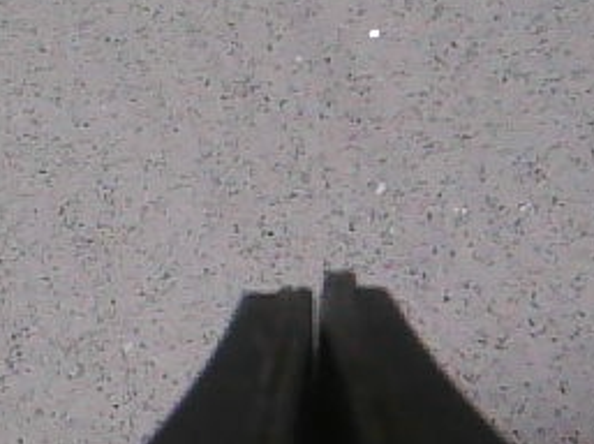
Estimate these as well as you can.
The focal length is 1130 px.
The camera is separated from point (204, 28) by 0.52 meters.
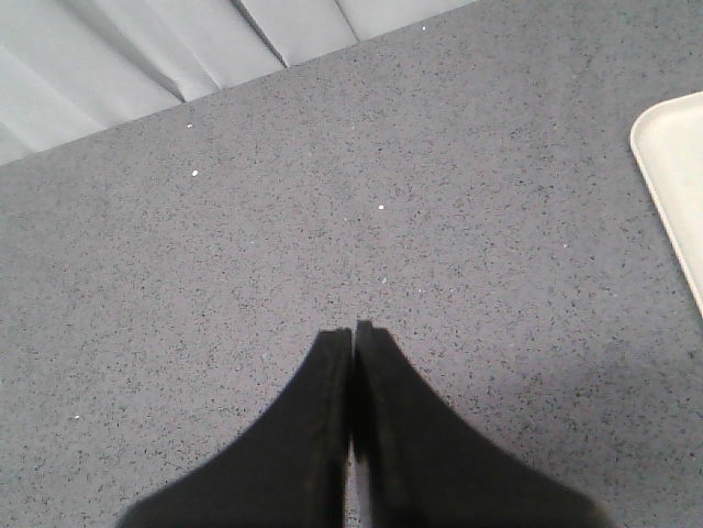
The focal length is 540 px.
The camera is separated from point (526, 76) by 0.50 meters.
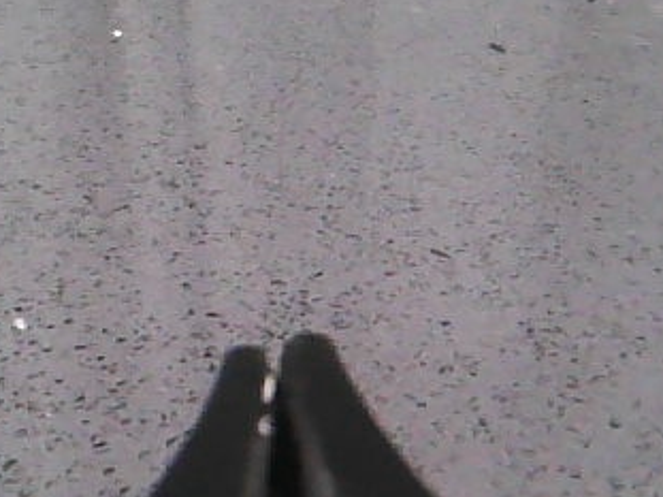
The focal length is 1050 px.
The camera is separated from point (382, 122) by 0.38 meters.
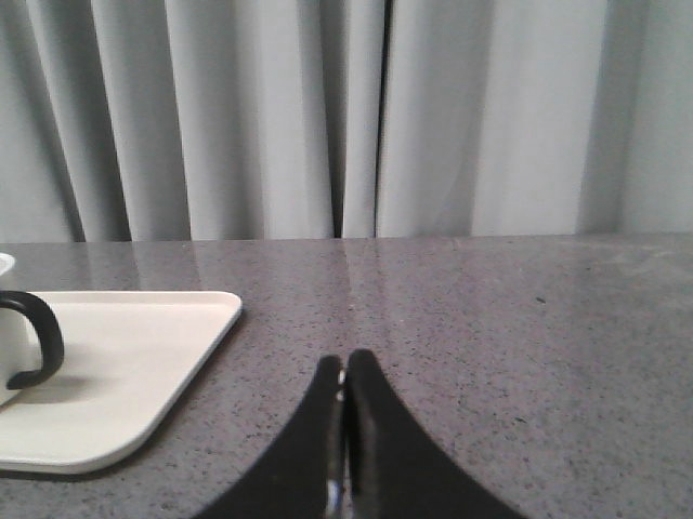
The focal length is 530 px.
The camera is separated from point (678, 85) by 0.59 meters.
